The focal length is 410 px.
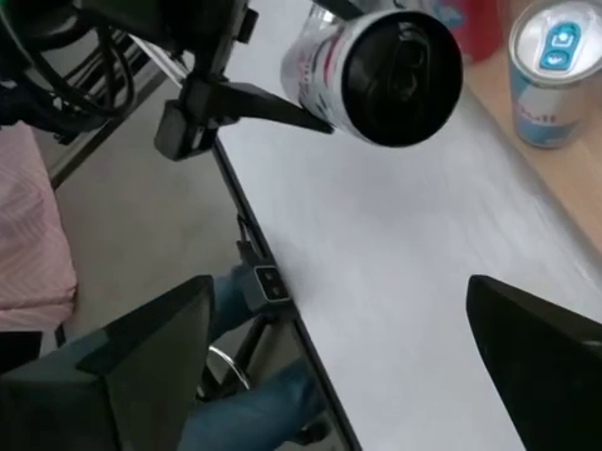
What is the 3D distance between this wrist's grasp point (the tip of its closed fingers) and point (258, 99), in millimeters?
155

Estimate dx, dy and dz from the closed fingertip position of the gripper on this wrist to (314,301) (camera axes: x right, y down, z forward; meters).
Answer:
(0.002, 0.065, 0.342)

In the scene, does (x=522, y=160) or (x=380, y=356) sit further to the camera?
(x=380, y=356)

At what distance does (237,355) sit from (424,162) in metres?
1.078

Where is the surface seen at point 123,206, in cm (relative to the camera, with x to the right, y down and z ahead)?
(-78.1, -8.6, 179.8)

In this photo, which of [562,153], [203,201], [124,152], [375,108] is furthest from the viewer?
[124,152]

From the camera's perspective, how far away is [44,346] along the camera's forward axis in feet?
6.102

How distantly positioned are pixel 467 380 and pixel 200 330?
0.351 meters

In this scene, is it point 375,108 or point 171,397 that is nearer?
point 171,397

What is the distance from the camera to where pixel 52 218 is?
6.512ft

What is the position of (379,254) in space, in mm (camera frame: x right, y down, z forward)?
(81, 31, 421)

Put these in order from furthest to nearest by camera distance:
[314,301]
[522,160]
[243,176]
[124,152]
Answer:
[124,152] → [243,176] → [314,301] → [522,160]

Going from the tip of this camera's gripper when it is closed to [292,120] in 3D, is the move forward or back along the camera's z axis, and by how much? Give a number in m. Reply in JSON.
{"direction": "forward", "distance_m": 0.125}

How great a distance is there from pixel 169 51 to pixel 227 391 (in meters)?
1.259

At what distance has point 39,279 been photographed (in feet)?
5.964

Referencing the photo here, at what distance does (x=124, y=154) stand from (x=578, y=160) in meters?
1.836

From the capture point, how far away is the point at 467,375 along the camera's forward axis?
36.8 cm

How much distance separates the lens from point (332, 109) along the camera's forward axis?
0.177 m

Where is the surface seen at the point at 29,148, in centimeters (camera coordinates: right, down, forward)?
(-136.6, -38.8, 205.0)

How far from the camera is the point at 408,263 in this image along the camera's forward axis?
0.406m

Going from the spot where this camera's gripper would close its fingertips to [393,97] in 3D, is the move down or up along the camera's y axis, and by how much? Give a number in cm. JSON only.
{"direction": "up", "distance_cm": 7.0}

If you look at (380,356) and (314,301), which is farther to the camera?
(314,301)

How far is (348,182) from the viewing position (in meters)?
0.446

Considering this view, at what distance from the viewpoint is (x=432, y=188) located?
40.1cm

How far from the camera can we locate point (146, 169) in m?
1.745

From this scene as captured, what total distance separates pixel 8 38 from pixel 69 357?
21.4 cm

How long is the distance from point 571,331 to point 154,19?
0.729 ft
